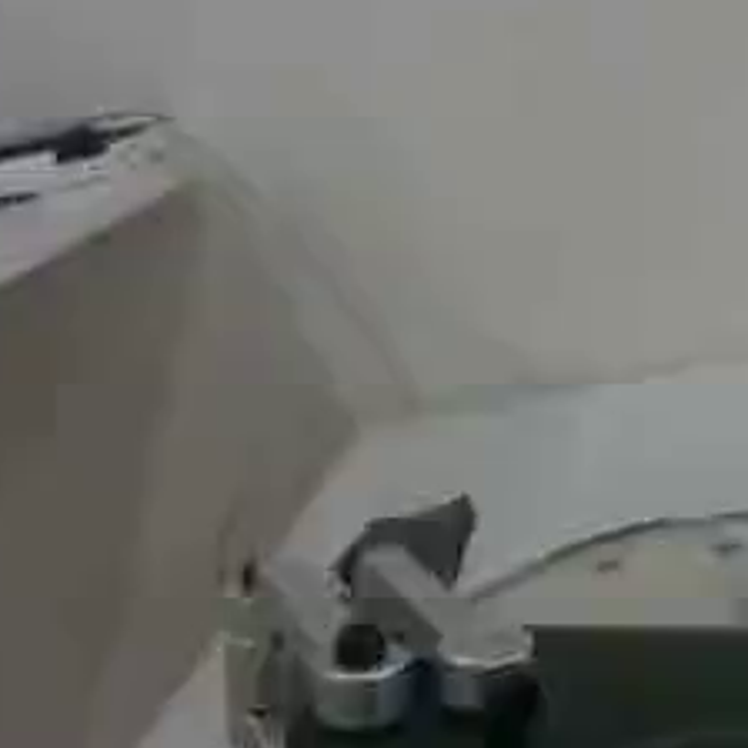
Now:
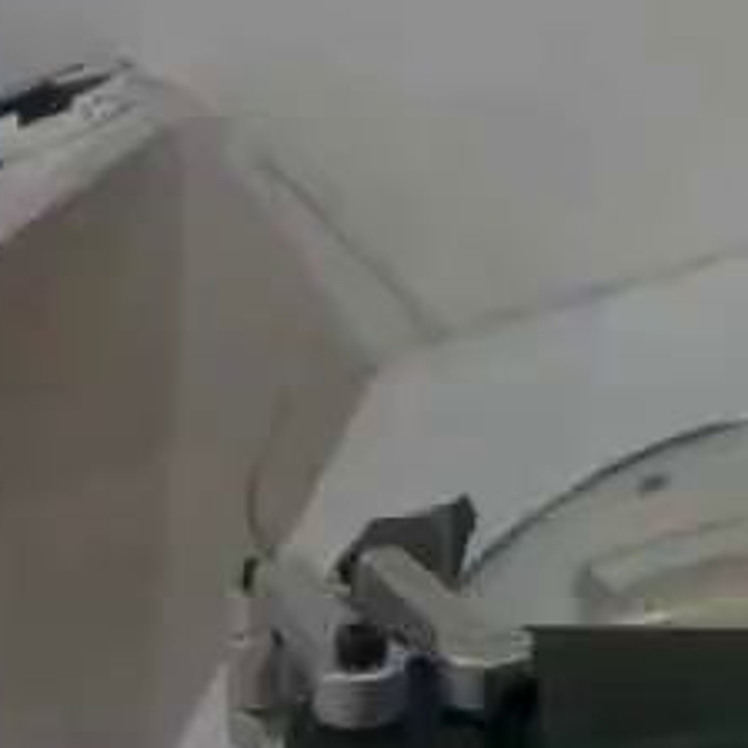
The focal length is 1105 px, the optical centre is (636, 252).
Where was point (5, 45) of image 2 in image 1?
[51, 86]
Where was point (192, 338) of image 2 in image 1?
[184, 383]
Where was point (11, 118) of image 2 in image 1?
[49, 155]
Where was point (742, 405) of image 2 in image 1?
[698, 505]
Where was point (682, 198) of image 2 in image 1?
[668, 303]
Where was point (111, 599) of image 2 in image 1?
[65, 631]
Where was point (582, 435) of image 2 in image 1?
[547, 517]
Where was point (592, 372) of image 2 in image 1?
[563, 458]
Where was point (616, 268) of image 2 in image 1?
[597, 362]
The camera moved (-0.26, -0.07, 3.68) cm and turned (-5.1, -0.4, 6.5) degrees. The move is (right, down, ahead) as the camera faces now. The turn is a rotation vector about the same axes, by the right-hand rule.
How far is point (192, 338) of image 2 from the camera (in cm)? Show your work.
Match in image 1: (184, 383)
Lens distortion: small
With the camera's turn undone = (184, 383) rotated by (5.1, 0.4, -6.5) degrees = (209, 333)
Disparity in x = 209 − 192 = 17 px
Pixels from centre = 209 − 636 = -427 px
Depth = (focal length × move right − pixels from centre × move ahead) / disparity = (1105 × (-0.26) − (-427) × 3.68) / 17 = (-287.3 − (-1571.36)) / 17 = 1284.06 / 17 = 75.5 cm
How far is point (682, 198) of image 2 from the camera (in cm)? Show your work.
Match in image 1: (668, 303)
Lens distortion: small
With the camera's turn undone = (668, 303) rotated by (5.1, 0.4, -6.5) degrees = (676, 200)
Disparity in x = 676 − 682 = -6 px, too small to triangulate
Depth by eye ≈ 68.0 cm
